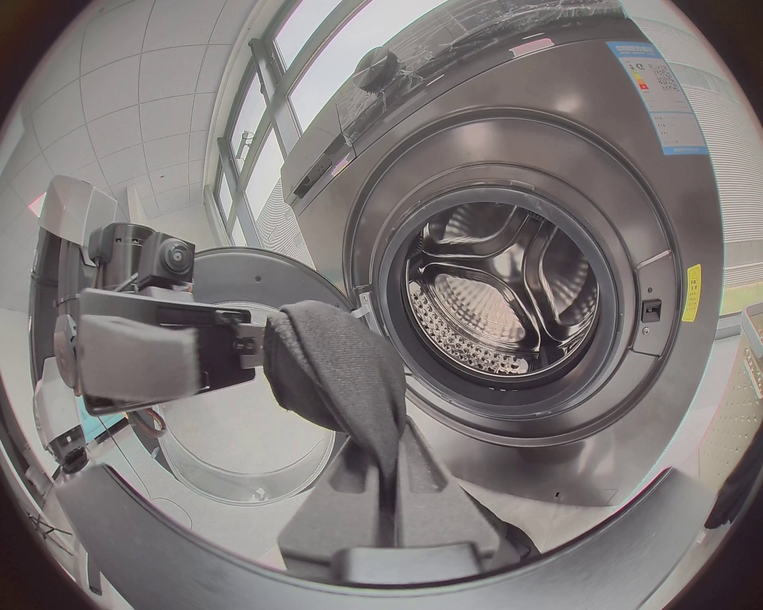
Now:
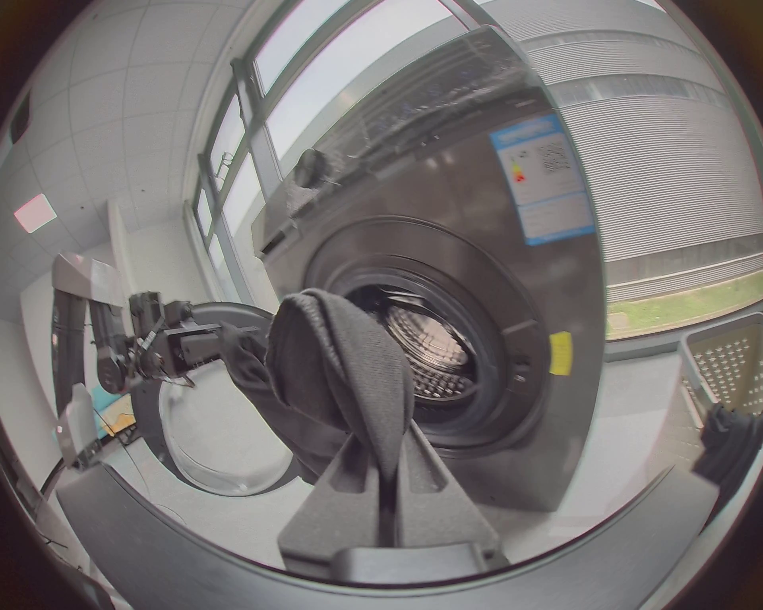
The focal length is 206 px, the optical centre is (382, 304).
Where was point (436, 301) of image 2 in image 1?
[559, 218]
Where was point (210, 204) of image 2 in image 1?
[231, 187]
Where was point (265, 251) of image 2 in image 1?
[299, 193]
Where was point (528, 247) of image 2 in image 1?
[663, 156]
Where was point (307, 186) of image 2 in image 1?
[372, 88]
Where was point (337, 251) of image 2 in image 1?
[410, 166]
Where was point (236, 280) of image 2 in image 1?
hidden
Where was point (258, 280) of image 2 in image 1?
hidden
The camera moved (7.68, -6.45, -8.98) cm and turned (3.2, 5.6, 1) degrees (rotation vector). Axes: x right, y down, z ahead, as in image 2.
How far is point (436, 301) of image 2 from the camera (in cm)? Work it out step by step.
In image 1: (559, 218)
Lens distortion: too large to triangulate
Estimated depth ≈ 24.9 cm
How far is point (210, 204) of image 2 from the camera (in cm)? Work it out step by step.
In image 1: (231, 187)
Lens distortion: too large to triangulate
Estimated depth ≈ 200.6 cm
